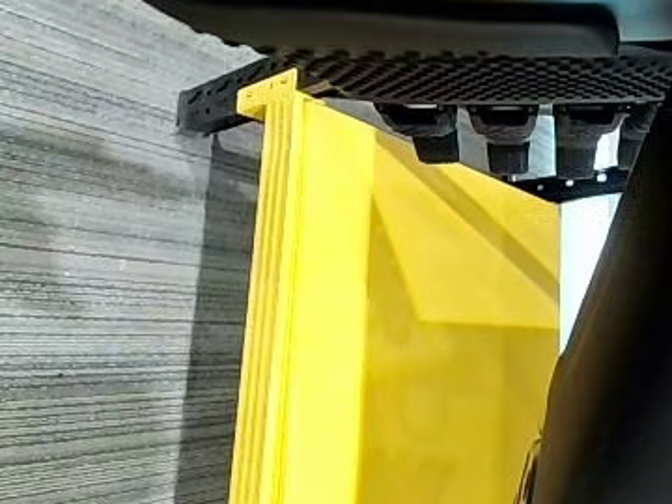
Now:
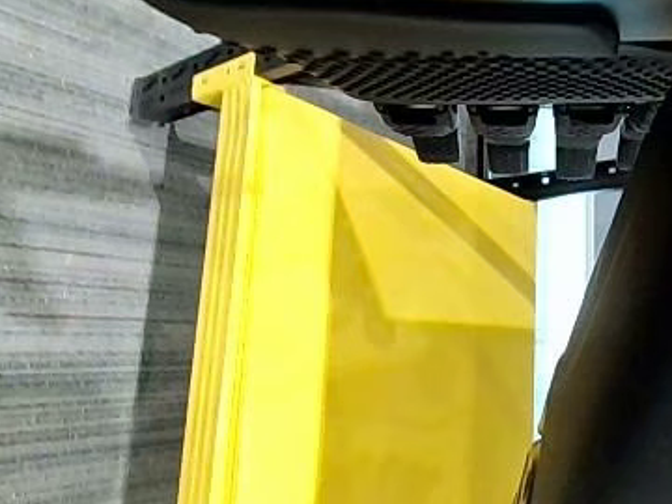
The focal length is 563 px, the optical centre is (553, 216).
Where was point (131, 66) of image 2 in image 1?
[177, 79]
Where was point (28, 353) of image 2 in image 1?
[87, 354]
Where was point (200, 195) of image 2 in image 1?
[242, 202]
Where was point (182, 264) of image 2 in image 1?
[226, 267]
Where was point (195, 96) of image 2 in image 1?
[239, 109]
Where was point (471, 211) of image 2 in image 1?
[498, 215]
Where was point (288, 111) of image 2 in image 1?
[327, 123]
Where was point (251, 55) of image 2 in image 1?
[291, 70]
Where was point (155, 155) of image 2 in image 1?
[201, 164]
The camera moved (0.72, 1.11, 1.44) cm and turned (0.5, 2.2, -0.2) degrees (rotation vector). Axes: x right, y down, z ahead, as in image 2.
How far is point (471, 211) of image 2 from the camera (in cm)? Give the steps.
In image 1: (498, 215)
Lens distortion: small
Corrected for the turn = (498, 215) rotated by (-0.5, -2.2, 0.2) degrees = (476, 220)
Disparity in y = 220 - 211 = 9 px, too small to triangulate
Estimated depth ~ 73.8 cm
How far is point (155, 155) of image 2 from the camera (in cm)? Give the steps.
In image 1: (201, 164)
Lens distortion: small
Corrected for the turn = (201, 164) rotated by (-0.5, -2.2, 0.2) degrees = (171, 166)
Disparity in x = 171 - 155 = 16 px
Pixels from centre = 171 - 553 = -382 px
Depth = (focal length * move right - pixels from centre * move ahead) / disparity = (563 * 0.72 - (-382) * 1.44) / 16 = (405.36 - (-550.08)) / 16 = 955.44 / 16 = 59.7 cm
